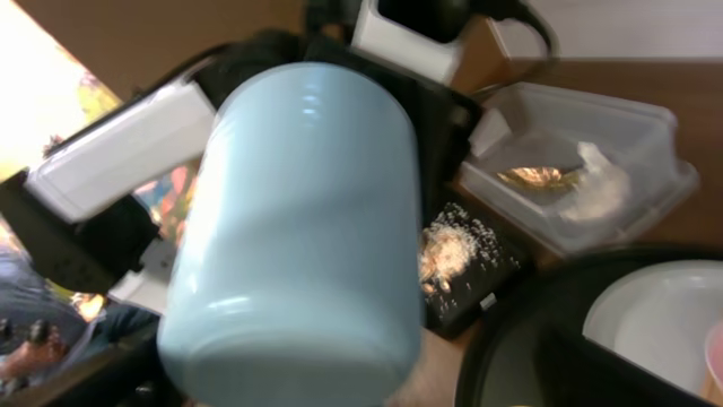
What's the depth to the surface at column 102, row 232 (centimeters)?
Around 34.4 cm.

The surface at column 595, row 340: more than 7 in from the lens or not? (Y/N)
Y.

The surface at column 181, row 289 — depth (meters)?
Around 0.080 m.

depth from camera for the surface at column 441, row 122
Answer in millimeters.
Around 167 mm.

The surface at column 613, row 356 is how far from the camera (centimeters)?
Around 7.3 cm.

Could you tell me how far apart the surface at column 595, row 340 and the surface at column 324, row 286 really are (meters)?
Around 0.425 m.

